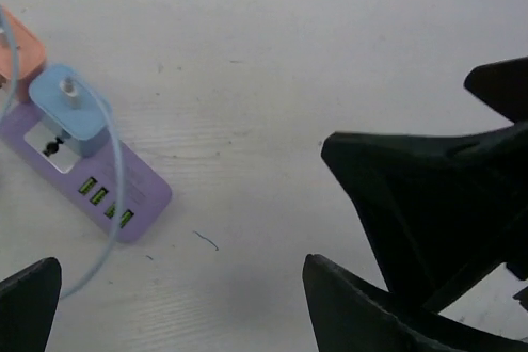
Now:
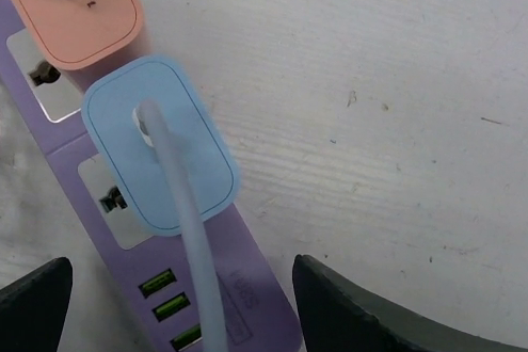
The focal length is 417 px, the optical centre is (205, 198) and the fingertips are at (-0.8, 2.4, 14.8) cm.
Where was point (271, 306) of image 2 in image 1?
[150, 179]
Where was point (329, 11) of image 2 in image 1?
[133, 24]
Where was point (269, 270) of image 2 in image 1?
[143, 161]
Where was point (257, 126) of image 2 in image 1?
[113, 96]
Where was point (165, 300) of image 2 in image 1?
[94, 193]
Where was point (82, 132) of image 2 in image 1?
[20, 118]
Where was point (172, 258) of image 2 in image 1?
[91, 170]
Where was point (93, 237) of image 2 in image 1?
[43, 174]
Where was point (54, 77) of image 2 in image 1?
out of view
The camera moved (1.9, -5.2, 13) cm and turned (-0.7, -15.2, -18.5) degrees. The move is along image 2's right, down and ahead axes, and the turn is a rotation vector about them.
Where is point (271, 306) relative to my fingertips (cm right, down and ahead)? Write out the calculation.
Same point in image 1: (150, 179)
Lens distortion: small
With the camera's turn undone = (150, 179) rotated by (0.7, 15.2, 18.5) degrees = (269, 175)
Disparity in y = 175 - 306 = -131 px
Pixels from centre = 175 - 198 = -23 px
Depth = (focal length × move down - pixels from centre × move ahead) / disparity = (417 × (-5.2) - (-23) × 13) / (-131) = (-2168.4 - (-299)) / (-131) = -1869.4 / (-131) = 14.3 cm
Right of the camera = (x - centre x) × depth / focal length = (271 - 205) × 14.3 / 417 = 2.3 cm
Down from the camera = (y - centre y) × depth / focal length = (306 - 198) × 14.3 / 417 = 3.7 cm
Offset = (right, down, depth) - fingertips = (2.3, 3.7, 14.3) - (-0.8, 2.4, 14.8) = (3.1, 1.3, -0.5) cm
Between the fingers? maybe
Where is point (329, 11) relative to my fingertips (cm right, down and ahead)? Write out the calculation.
Same point in image 1: (133, 24)
Lens distortion: small
With the camera's turn undone = (133, 24) rotated by (0.7, 15.2, 18.5) degrees = (303, 21)
Disparity in x = 303 - 329 = -26 px
Pixels from centre = 303 - 205 = 98 px
Depth = (focal length × move right - pixels from centre × move ahead) / disparity = (417 × 1.9 - 98 × 13) / (-26) = (792.3 - 1274) / (-26) = -481.7 / (-26) = 18.5 cm
Right of the camera ≈ 5.5 cm
Down from the camera ≈ -8.4 cm
Offset = (right, down, depth) - fingertips = (5.5, -8.4, 18.5) - (-0.8, 2.4, 14.8) = (6.3, -10.8, 3.7) cm
Between the fingers? no
